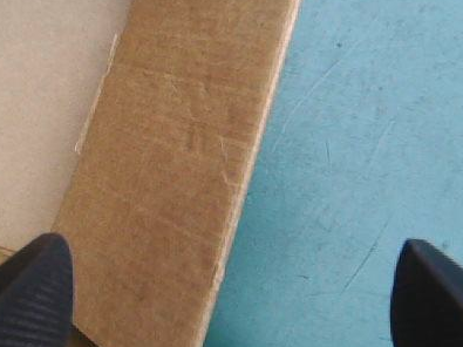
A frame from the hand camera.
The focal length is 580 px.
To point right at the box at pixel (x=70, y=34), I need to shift 3.2 inches to the left and 0.5 inches up.
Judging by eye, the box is 11.4 inches from the camera.
